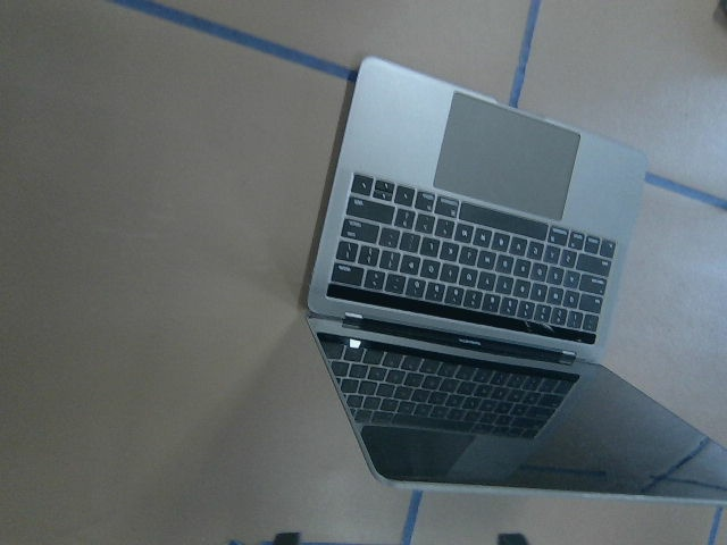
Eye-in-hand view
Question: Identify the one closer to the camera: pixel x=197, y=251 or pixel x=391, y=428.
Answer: Pixel x=391, y=428

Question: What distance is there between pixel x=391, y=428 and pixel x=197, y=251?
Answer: ~20.8 centimeters

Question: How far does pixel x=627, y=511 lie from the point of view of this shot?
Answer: ~56.2 centimeters

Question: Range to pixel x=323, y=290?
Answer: ~42.4 centimeters

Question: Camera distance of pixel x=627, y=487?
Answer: ~28.6 centimeters

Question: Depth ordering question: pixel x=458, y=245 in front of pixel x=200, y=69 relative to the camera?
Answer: No

